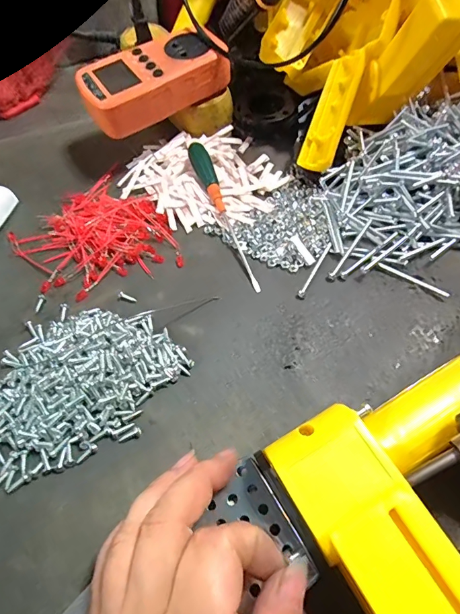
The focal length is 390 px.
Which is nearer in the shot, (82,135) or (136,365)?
(136,365)

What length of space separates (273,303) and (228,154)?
0.16 m

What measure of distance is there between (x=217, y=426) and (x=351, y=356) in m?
0.10

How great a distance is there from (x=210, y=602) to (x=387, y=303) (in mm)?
210

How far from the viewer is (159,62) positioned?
1.099 feet

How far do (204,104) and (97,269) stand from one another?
0.18 m

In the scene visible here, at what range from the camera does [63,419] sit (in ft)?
0.78

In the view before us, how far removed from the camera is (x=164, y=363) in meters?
0.26

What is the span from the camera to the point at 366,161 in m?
0.33

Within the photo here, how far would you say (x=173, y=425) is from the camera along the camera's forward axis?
0.24 m

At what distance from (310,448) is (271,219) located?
0.638ft

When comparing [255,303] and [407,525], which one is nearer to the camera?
[407,525]

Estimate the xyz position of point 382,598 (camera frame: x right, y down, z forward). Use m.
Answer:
(0.060, 0.115, 0.156)

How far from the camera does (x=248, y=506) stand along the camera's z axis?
0.19 metres

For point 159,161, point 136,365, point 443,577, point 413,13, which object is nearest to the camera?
point 443,577

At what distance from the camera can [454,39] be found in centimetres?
28.0

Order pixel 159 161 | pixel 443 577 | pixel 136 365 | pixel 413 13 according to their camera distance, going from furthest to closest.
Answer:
pixel 159 161 > pixel 413 13 > pixel 136 365 > pixel 443 577

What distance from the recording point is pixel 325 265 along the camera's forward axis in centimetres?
30.0

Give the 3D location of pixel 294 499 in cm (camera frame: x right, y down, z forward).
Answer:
(2.9, 8.5, 17.4)

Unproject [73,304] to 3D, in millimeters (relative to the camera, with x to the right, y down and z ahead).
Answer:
(-115, -2, 289)

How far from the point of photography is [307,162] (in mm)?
328

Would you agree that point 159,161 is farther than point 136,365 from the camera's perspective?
Yes

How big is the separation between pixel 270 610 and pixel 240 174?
12.04 inches
